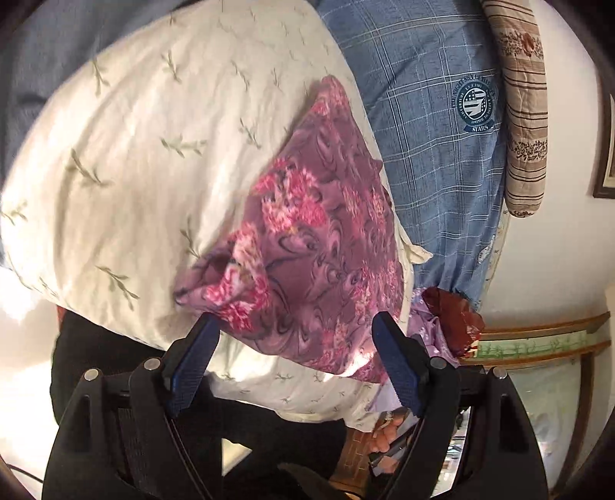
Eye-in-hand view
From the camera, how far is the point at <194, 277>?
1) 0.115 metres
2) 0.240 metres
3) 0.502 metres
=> 1)
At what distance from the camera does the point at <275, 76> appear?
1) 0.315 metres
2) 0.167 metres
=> 2)
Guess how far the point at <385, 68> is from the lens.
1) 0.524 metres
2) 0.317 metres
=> 2)
